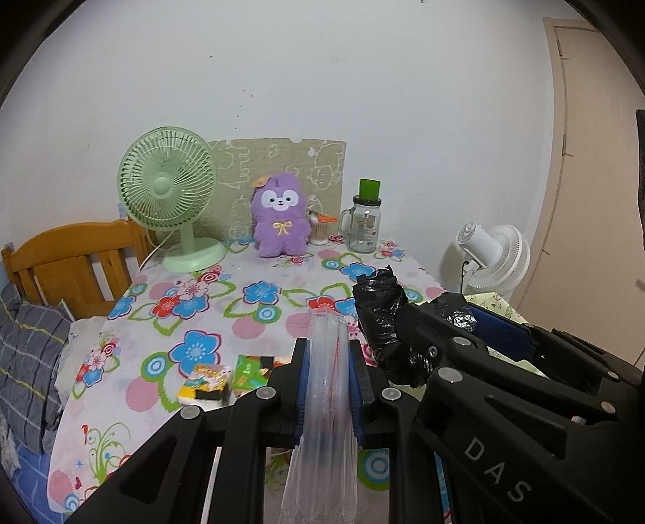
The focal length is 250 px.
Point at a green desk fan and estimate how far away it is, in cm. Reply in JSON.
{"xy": [169, 202], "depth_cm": 38.9}
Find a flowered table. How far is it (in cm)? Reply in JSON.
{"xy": [202, 315], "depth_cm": 39.2}
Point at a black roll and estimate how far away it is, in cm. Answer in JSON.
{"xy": [383, 319], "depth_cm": 12.3}
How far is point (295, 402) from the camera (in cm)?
7.4
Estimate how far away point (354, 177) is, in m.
0.681
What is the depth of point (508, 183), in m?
0.792
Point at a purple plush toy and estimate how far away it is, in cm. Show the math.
Position in the image: (280, 218)
Edge pixels: (252, 217), (307, 213)
Apparent size = √((307 - 252)² + (217 - 213)²) = 55 px
True size ≈ 13.8 cm
Distance from the camera = focal length × true size / apparent size = 250 × 13.8 / 55 = 62.7 cm
